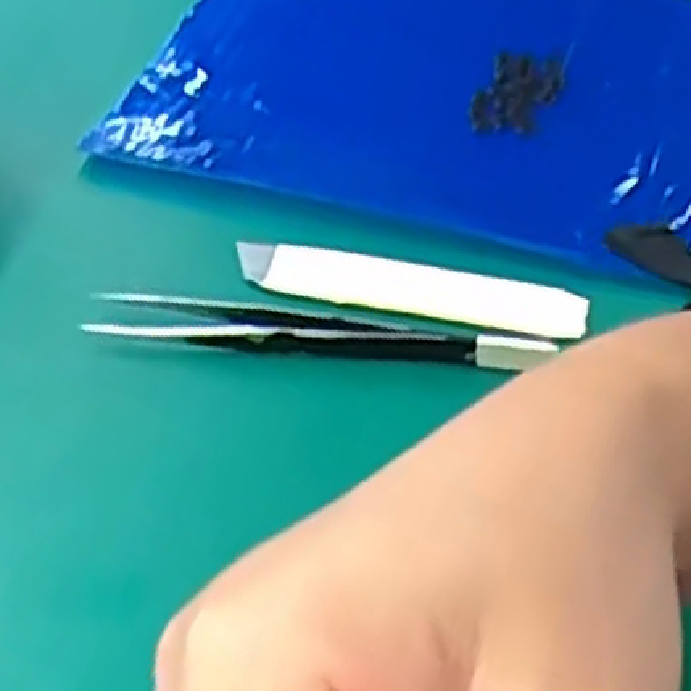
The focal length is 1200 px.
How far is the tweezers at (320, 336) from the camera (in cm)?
32.8
